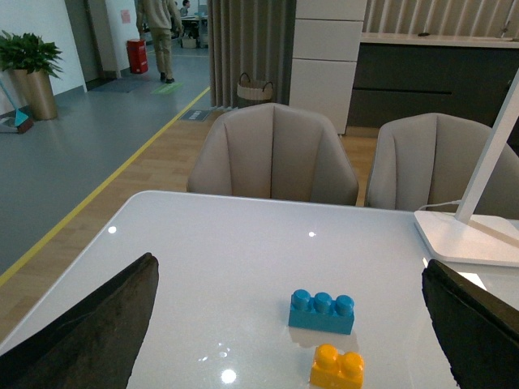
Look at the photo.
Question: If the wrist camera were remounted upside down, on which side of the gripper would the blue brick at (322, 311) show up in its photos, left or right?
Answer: left

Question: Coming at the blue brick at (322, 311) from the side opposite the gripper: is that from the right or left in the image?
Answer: right

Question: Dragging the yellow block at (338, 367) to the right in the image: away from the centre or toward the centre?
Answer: away from the centre

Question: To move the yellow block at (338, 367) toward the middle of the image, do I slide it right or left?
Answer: left

